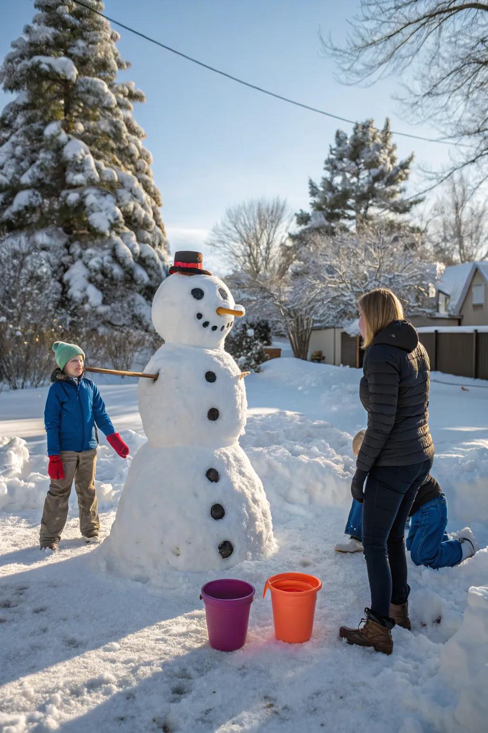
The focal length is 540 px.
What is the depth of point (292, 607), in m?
2.697
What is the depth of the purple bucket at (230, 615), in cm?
262.5
